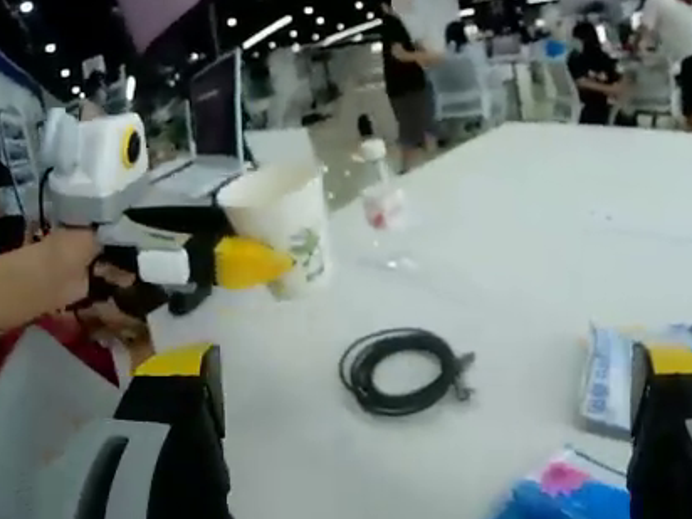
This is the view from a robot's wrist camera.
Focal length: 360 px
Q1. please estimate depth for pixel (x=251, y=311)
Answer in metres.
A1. about 0.508 meters

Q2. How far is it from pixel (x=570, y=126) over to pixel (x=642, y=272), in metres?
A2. about 0.772 meters

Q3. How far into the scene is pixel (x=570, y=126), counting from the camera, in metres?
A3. about 0.868 meters

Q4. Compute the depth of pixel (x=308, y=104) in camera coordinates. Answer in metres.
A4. about 5.180 meters

